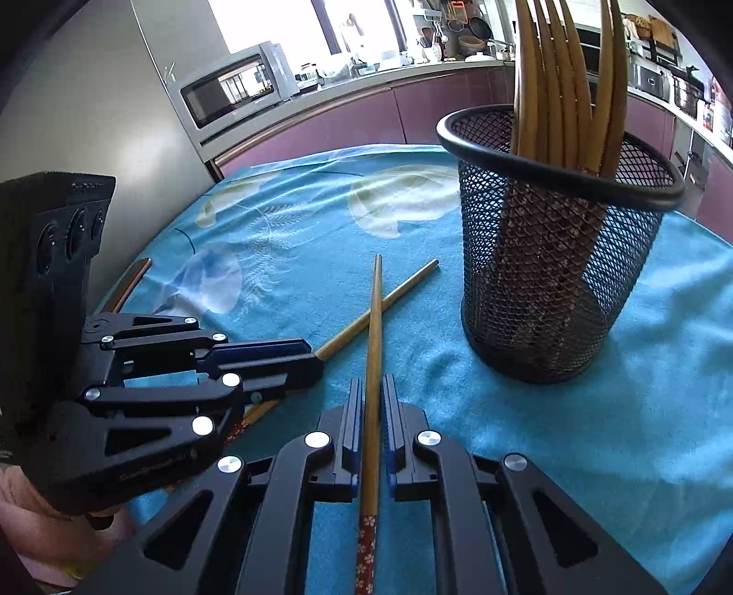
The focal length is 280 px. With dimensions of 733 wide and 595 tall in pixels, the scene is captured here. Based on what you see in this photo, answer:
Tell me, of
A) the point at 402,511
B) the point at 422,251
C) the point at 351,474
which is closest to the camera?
the point at 351,474

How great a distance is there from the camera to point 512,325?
3.63 inches

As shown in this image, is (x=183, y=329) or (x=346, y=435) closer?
(x=346, y=435)

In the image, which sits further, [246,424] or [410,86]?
[410,86]

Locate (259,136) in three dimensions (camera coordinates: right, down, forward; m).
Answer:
(-0.269, -0.451, 0.559)

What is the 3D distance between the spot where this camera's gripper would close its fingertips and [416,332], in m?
0.037

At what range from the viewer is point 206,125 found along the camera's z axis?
573 mm

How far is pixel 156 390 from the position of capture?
0.077m

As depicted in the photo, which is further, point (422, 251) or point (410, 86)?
point (410, 86)

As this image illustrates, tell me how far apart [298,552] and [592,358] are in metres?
0.128

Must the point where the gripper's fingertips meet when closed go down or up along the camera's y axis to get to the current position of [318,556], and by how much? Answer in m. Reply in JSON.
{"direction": "down", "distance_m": 0.059}

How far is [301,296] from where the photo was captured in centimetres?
17.5

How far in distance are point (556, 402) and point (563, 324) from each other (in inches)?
1.56

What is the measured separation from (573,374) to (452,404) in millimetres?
56

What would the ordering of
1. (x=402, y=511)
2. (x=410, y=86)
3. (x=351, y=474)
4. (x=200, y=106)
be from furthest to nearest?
(x=410, y=86), (x=200, y=106), (x=402, y=511), (x=351, y=474)

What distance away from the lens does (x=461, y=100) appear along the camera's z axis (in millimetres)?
1057

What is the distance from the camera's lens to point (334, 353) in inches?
5.52

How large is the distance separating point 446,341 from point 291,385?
74 mm

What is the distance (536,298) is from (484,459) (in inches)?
2.03

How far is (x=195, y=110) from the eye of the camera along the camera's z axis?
1.730 feet

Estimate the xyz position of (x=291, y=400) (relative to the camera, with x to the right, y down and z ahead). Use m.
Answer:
(-0.037, 0.041, 0.129)

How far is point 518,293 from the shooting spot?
3.24 inches

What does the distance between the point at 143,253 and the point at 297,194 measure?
0.312 metres

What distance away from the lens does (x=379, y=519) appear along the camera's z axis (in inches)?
3.40

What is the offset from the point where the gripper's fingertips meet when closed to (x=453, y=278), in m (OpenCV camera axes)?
(0.047, -0.058, 0.022)

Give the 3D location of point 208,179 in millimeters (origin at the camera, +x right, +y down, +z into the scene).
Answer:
(-324, -280, 456)

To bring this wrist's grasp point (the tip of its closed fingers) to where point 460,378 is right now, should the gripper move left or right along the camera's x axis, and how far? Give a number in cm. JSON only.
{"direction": "right", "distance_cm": 3.9}
